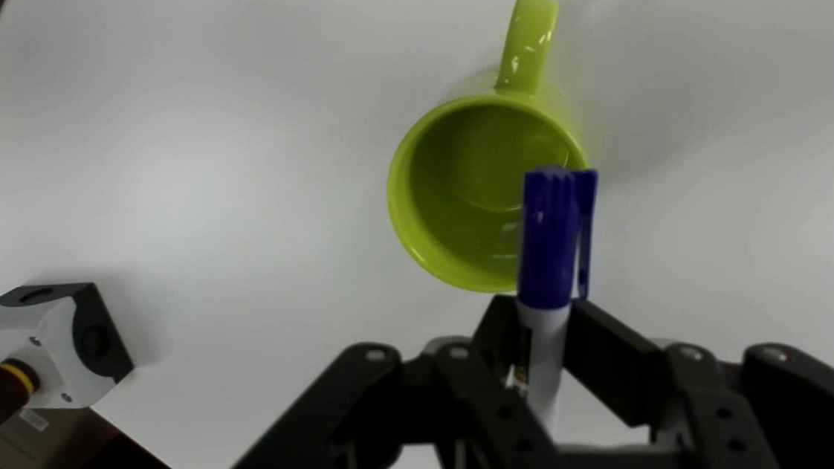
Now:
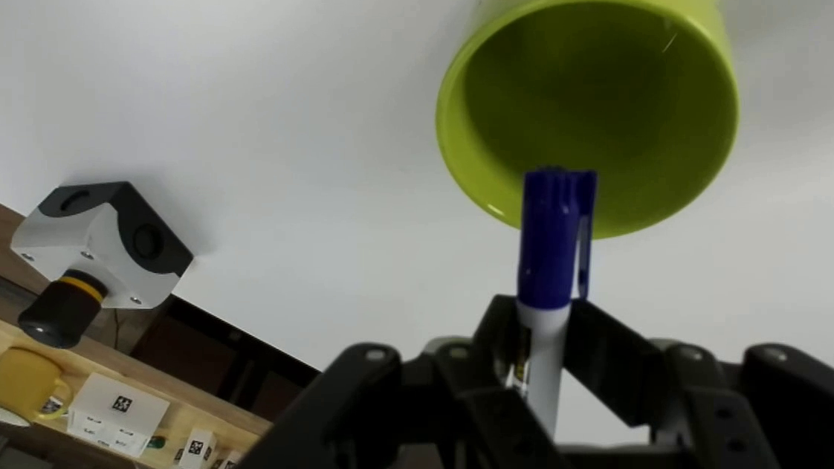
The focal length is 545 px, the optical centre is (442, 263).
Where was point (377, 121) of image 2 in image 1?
[335, 232]
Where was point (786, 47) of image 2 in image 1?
[640, 189]
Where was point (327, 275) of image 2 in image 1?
[265, 389]
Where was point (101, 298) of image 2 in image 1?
[32, 391]
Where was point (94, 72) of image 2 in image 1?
[99, 178]
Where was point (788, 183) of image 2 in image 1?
[660, 300]
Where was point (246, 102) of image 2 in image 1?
[226, 212]
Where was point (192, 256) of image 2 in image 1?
[132, 367]
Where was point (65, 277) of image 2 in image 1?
[3, 364]
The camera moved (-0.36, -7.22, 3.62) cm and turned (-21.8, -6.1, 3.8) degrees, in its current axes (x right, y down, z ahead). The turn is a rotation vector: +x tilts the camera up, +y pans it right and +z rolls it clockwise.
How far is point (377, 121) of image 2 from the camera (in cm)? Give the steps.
Same point in image 1: (335, 232)
Lens distortion: small
With the camera's turn undone = (335, 232) rotated by (21.8, 6.1, -3.8) degrees = (378, 17)
Disparity in y = 17 - 121 = -104 px
Pixels from centre = 17 - 263 = -246 px
Depth = (focal length × move down - pixels from centre × move ahead) / disparity = (545 × (-7.22) - (-246) × 3.62) / (-104) = (-3934.9 - (-890.52)) / (-104) = -3044.38 / (-104) = 29.3 cm
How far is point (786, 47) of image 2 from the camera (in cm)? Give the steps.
Same point in image 1: (640, 189)
Lens distortion: small
With the camera's turn undone = (640, 189) rotated by (21.8, 6.1, -3.8) degrees = (731, -75)
Disparity in y = -75 - 47 = -122 px
Pixels from centre = -75 - 263 = -338 px
Depth = (focal length × move down - pixels from centre × move ahead) / disparity = (545 × (-7.22) - (-338) × 3.62) / (-122) = (-3934.9 - (-1223.56)) / (-122) = -2711.34 / (-122) = 22.2 cm
